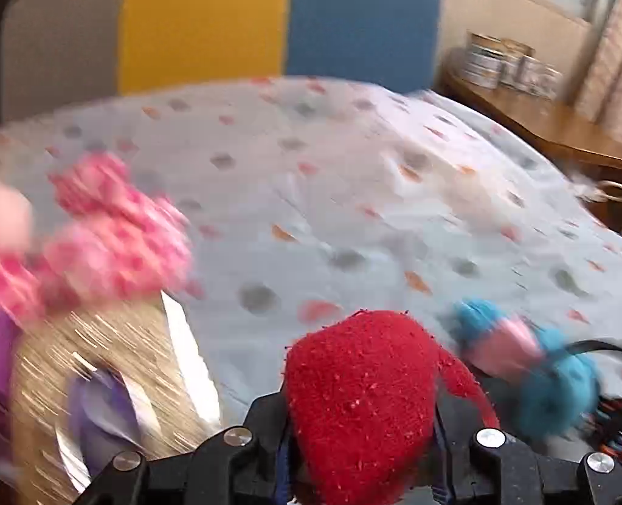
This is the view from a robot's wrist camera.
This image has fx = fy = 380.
[request] Could you check which is nearer to the camera, pixel (412,79) or pixel (359,138)?
[reply] Pixel (359,138)
[request] Could you check which is nearer to the camera, pixel (49,234) or pixel (343,456)?
[reply] Pixel (343,456)
[request] Could you check which is nearer to the camera, pixel (546,338) or pixel (508,223)?
[reply] Pixel (546,338)
[request] Along the viewing direction, how far away is pixel (137,16)? Roughly is fine.
[reply] 25 inches
[request] Measure the straight-line distance from pixel (343,456) to pixel (359,138). Roughly is fine.
[reply] 20 inches
